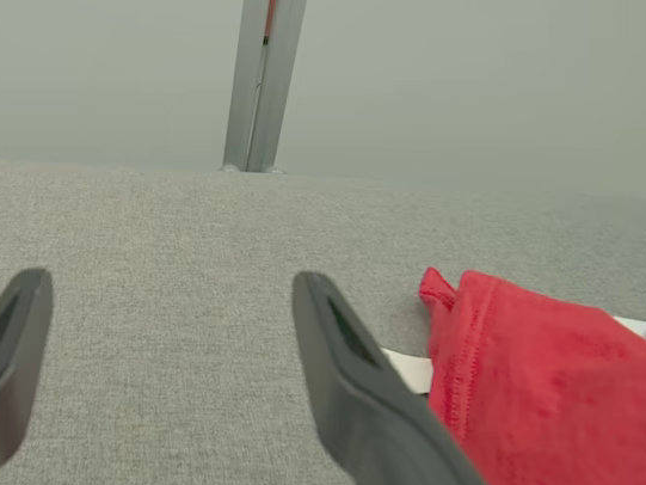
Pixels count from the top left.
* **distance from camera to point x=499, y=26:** 83.1 cm.
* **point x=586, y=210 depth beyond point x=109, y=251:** 21.4 cm.
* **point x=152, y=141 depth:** 76.0 cm.
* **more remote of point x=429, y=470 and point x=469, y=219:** Point x=469, y=219.
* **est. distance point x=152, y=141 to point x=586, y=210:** 49.4 cm.
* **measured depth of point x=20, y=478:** 19.2 cm.
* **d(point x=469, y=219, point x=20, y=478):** 36.1 cm.
